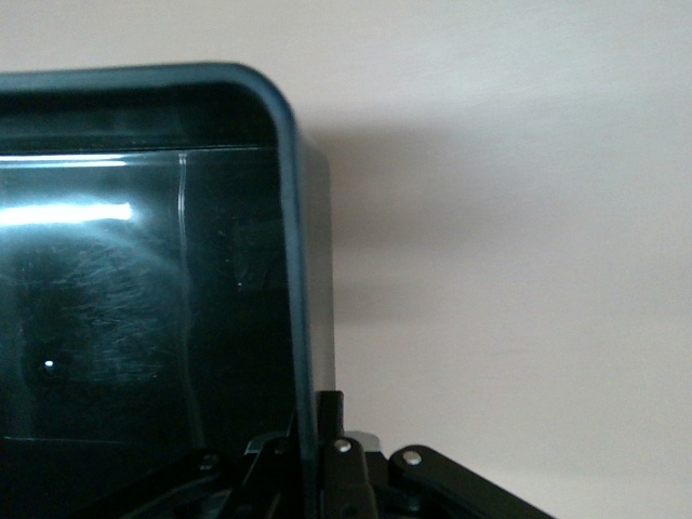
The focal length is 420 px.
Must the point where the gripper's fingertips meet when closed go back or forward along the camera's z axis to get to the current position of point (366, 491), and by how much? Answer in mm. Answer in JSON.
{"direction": "back", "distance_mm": 73}

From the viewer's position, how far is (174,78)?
0.274ft

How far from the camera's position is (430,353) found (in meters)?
0.29

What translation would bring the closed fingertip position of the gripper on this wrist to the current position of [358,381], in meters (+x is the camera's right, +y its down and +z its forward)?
(0.018, 0.029, 0.144)

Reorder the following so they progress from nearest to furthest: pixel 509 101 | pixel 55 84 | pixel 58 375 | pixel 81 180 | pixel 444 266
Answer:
pixel 55 84 < pixel 81 180 < pixel 58 375 < pixel 509 101 < pixel 444 266

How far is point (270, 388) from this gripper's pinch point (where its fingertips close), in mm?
51

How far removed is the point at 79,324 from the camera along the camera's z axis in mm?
206

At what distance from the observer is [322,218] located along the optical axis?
0.13 meters

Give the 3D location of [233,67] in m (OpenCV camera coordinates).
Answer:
(-0.023, -0.039, 0.084)

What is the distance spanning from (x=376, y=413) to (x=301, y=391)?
0.23 metres

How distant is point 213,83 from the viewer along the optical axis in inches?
3.35

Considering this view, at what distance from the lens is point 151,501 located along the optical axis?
3.72 inches

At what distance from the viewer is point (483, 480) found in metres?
0.10

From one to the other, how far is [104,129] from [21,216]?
4.07 inches

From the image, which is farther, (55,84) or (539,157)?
(539,157)

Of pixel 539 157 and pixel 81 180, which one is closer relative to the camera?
pixel 81 180

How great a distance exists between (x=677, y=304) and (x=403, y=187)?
185mm

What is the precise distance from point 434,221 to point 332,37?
0.403 feet

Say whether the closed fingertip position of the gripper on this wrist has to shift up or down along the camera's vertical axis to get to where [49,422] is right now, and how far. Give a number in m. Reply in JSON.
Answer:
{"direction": "down", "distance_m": 0.025}

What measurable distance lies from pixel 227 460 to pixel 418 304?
19.0 centimetres

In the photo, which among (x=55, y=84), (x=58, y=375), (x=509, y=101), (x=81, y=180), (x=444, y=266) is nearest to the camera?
(x=55, y=84)

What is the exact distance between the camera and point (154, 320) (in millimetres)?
203

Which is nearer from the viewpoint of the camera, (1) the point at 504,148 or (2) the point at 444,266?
(1) the point at 504,148

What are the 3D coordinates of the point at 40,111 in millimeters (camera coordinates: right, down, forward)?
(-79, -38, 106)

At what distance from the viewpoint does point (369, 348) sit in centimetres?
29.8

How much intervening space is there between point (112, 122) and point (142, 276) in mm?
96

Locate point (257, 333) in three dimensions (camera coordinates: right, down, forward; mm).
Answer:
(-44, 35, 201)
